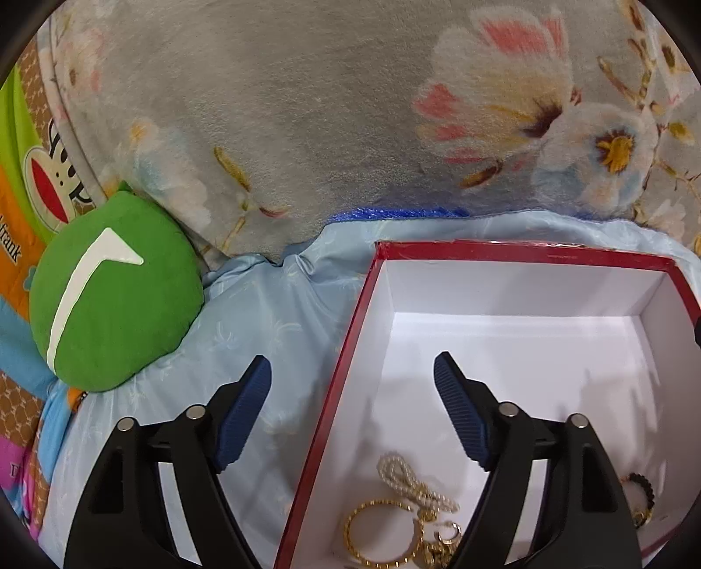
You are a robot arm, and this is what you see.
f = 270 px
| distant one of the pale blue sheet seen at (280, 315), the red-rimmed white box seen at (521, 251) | the pale blue sheet |
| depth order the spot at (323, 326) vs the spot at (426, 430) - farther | the spot at (323, 326) |
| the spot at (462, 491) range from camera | 14 cm |
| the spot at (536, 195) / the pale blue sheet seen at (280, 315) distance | 34 cm |
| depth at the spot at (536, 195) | 27 cm |
